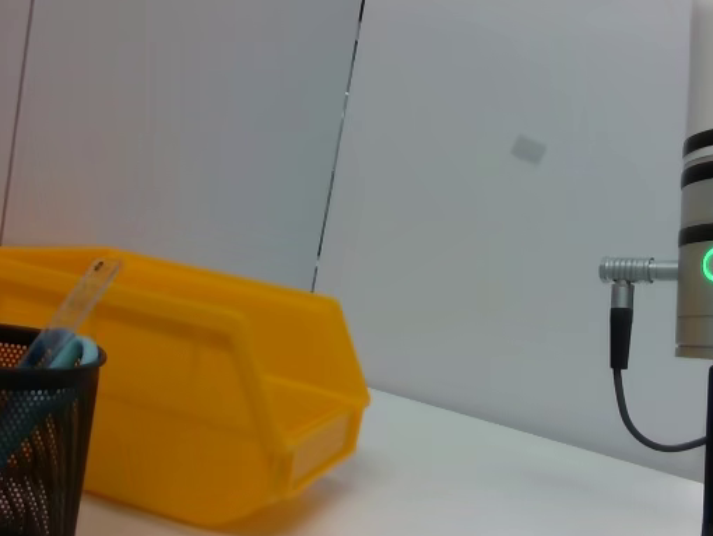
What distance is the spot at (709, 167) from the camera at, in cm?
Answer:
32.4 centimeters
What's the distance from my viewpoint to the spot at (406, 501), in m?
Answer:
0.561 meters
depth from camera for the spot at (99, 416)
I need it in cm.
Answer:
47.1 centimeters
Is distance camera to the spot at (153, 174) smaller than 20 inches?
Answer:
No
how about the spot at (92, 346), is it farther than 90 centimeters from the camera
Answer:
No
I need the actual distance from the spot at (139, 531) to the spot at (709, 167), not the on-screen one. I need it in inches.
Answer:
12.9 inches
